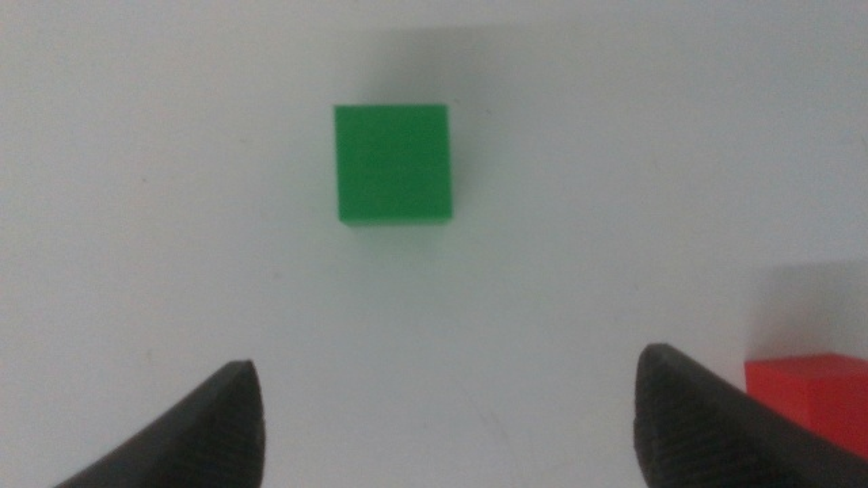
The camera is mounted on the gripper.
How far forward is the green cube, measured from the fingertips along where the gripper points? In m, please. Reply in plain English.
0.163 meters along the approach axis.
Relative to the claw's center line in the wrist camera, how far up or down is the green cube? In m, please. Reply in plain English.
Roughly 0.017 meters up.
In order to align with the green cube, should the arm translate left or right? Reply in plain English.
Confirmed: left.
